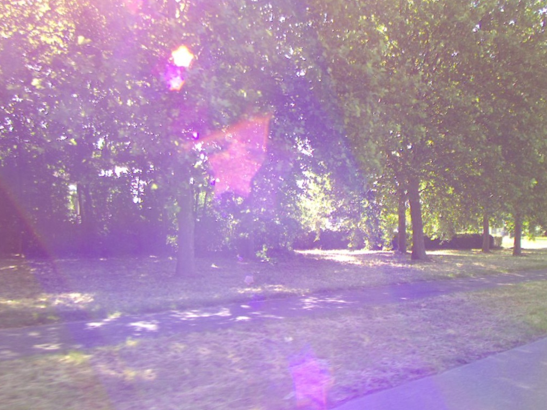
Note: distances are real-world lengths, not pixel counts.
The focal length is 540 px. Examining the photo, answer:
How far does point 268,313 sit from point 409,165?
15579 millimetres

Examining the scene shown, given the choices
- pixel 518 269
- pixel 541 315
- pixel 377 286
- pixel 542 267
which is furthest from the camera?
pixel 542 267

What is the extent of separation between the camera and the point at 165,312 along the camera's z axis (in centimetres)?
1018

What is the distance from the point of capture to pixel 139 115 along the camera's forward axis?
13033 mm

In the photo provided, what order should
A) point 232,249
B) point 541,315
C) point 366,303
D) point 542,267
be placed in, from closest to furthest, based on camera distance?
point 541,315, point 366,303, point 542,267, point 232,249

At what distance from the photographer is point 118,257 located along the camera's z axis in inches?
982

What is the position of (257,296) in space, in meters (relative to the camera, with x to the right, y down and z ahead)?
(-0.39, 2.04, 12.29)

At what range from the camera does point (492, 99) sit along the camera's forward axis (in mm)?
23866

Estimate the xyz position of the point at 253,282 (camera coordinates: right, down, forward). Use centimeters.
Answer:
(-61, 224, 1606)

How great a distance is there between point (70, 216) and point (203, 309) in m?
21.7

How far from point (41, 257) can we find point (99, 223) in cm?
438

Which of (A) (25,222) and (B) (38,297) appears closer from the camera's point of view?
(B) (38,297)

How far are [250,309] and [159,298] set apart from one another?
2514 mm

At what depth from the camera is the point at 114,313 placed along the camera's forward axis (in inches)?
386

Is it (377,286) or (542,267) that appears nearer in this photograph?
(377,286)

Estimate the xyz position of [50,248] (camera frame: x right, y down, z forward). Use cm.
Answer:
(-1133, 209, 2635)

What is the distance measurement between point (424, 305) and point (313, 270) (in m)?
10.8

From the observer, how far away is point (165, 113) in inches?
419

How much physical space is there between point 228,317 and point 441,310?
12.9 feet

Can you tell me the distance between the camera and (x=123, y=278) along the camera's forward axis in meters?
16.8

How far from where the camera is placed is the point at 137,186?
2808 cm

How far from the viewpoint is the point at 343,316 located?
933cm

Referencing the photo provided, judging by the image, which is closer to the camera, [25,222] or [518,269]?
[518,269]
